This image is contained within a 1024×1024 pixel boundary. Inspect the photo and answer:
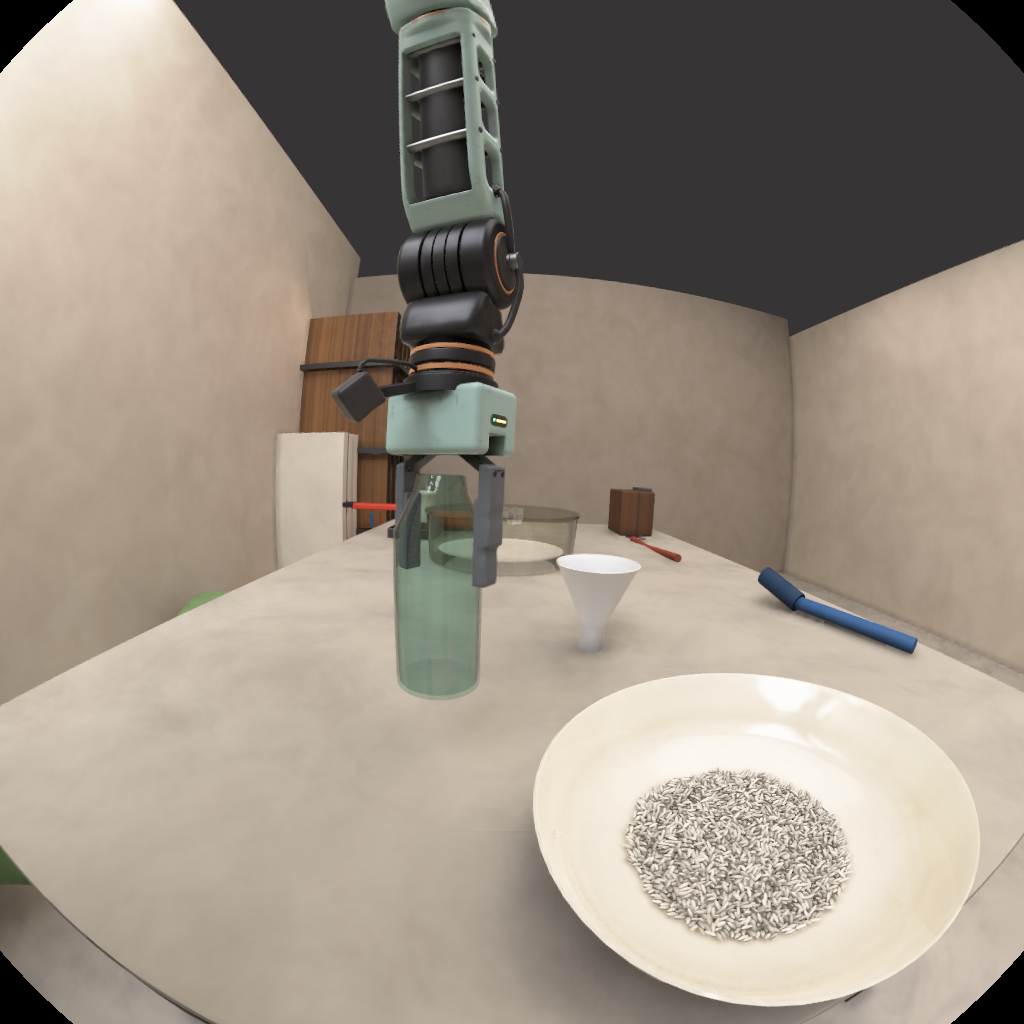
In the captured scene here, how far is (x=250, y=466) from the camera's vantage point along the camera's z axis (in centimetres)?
203.3

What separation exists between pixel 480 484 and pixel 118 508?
1698 mm

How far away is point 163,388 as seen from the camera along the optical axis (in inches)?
49.05

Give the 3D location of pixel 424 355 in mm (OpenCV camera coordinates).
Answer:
(-59, -105, 256)

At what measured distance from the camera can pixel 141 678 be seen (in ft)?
0.950

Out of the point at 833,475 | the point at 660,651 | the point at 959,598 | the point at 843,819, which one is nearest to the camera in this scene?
the point at 843,819

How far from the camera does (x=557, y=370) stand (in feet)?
10.553

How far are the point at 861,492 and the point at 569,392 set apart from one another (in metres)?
2.582

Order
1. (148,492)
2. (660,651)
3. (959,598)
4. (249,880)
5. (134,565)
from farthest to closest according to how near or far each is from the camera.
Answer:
(959,598) > (148,492) > (134,565) > (660,651) > (249,880)

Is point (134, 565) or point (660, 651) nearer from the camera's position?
point (660, 651)

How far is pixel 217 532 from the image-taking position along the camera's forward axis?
68.51 inches

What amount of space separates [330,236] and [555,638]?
3461 millimetres

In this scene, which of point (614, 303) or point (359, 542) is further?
point (614, 303)

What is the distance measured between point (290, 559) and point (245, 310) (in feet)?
5.179

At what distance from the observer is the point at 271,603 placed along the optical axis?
595 millimetres

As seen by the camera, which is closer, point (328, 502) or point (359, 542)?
point (359, 542)

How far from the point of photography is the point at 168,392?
1.283 m

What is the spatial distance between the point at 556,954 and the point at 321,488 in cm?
256.3

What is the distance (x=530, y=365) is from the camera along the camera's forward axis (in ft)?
10.533

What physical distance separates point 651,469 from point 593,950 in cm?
343.9

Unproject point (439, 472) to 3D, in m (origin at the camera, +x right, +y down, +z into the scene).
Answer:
(-0.594, -0.324, 3.288)

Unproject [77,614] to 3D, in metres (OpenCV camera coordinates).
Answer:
(-1.537, 0.363, 0.807)

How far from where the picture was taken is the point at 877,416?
215.3cm
